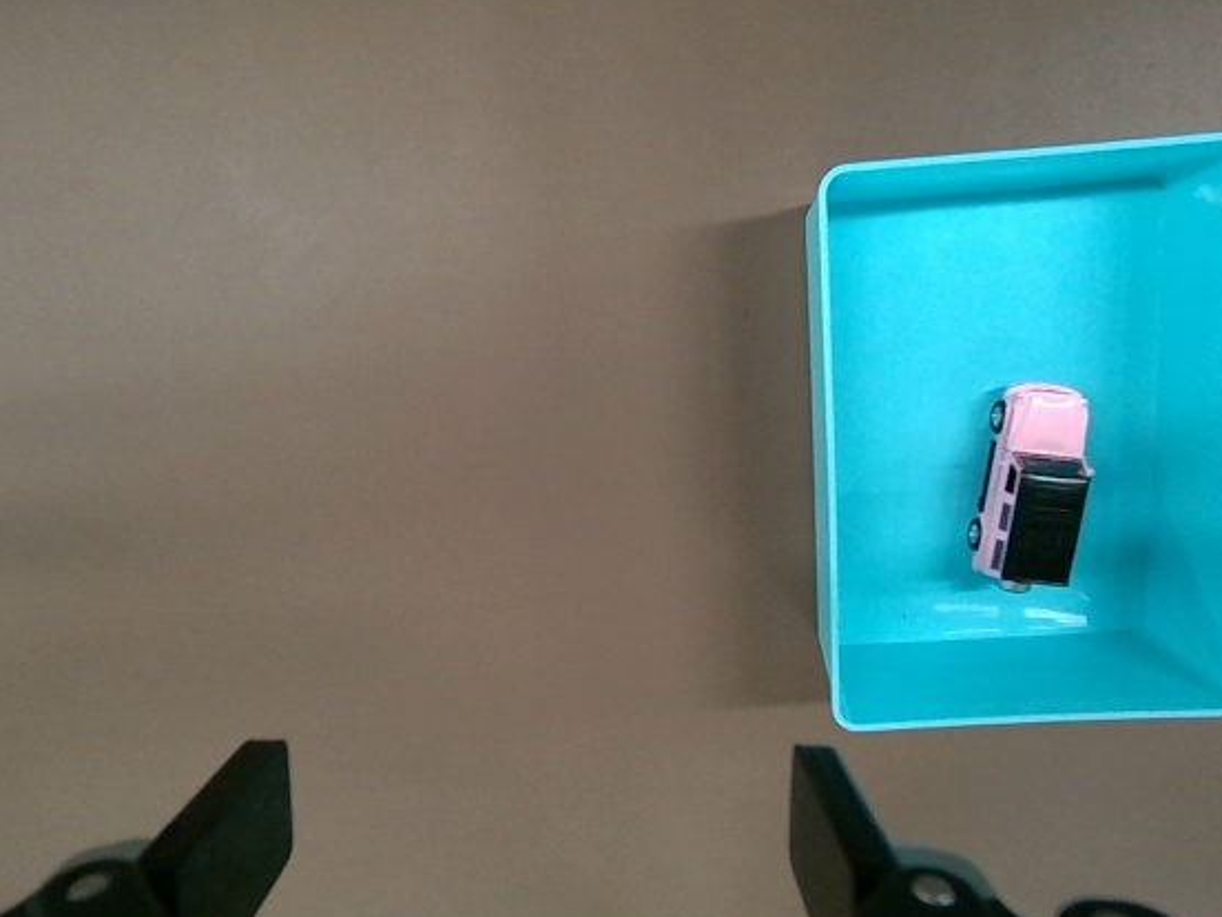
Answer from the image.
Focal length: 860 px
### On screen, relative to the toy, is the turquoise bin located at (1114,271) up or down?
up

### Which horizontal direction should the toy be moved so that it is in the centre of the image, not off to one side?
left

